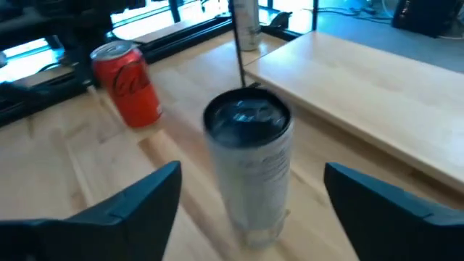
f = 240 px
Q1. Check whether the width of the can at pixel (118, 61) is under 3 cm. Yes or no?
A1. no

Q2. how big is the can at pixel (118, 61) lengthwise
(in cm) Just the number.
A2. 12.7

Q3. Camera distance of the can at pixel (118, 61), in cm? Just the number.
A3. 30.4

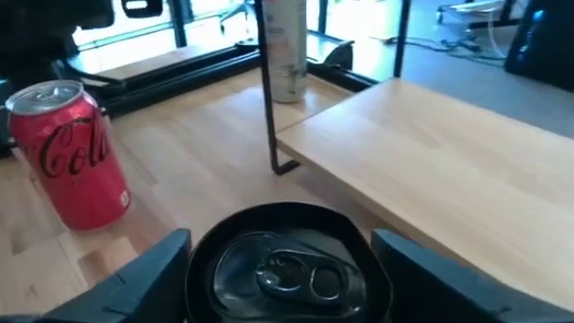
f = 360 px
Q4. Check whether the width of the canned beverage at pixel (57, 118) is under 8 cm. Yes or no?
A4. yes

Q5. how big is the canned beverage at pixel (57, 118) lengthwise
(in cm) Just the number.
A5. 12.8

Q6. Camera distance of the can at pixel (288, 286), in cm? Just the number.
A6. 9.1

